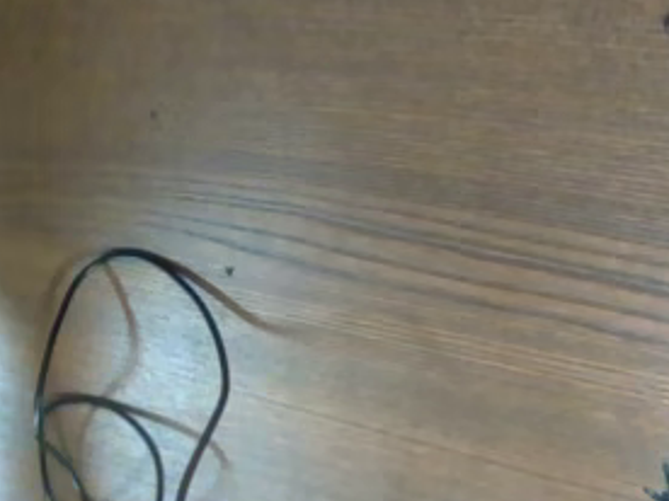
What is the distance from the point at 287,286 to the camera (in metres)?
0.35

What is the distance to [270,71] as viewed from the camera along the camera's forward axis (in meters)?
0.32

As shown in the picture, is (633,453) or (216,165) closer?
(633,453)

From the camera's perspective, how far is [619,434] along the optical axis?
31.0 centimetres

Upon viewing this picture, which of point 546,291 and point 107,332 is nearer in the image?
point 546,291

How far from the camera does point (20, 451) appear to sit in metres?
0.45

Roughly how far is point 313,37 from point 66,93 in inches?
5.09

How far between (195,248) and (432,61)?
5.47 inches

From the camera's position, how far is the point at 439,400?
1.098 feet

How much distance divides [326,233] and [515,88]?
0.321 ft

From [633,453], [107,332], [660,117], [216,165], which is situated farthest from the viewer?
[107,332]

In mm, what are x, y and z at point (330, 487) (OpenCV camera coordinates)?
(-2, 108, 371)

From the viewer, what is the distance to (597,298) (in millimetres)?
296

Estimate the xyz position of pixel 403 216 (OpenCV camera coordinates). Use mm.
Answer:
(27, -14, 314)

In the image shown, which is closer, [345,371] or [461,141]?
[461,141]

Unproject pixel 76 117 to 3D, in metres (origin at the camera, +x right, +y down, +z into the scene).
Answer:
(-0.121, -0.063, 0.360)

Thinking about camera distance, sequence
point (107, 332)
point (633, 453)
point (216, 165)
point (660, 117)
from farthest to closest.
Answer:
point (107, 332), point (216, 165), point (633, 453), point (660, 117)

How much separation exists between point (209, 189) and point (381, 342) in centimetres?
10.0

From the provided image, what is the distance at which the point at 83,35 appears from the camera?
1.129 ft

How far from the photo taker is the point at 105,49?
34.2cm

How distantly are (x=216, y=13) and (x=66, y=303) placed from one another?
0.536 ft

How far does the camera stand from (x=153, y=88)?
339mm

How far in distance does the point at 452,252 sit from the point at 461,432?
7.8 centimetres
